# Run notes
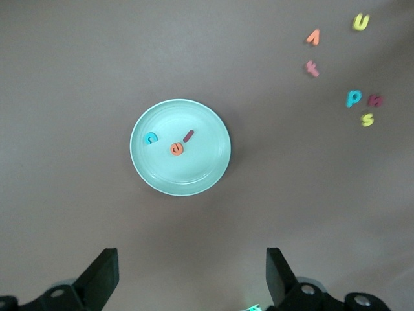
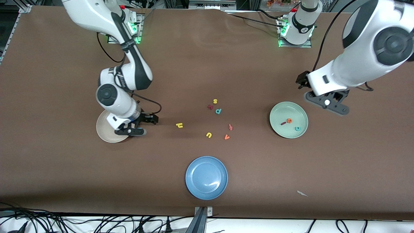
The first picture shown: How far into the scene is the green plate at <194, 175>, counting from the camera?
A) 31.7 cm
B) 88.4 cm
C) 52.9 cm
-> C
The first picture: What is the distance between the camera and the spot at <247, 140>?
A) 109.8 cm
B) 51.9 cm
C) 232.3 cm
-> B
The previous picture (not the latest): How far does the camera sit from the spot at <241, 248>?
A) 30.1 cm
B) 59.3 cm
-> B
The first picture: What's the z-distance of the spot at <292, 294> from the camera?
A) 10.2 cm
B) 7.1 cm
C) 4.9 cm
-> A
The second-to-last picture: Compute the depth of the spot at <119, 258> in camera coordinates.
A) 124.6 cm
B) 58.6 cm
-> B
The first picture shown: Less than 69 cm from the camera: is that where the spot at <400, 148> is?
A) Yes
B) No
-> A
